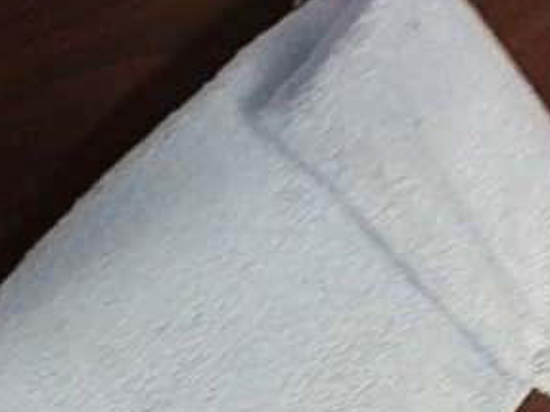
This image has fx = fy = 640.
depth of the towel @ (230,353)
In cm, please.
19.4 cm
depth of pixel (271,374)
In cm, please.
19.8 cm
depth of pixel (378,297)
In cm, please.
20.7 cm
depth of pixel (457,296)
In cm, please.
21.0 cm
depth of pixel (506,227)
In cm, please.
20.8 cm
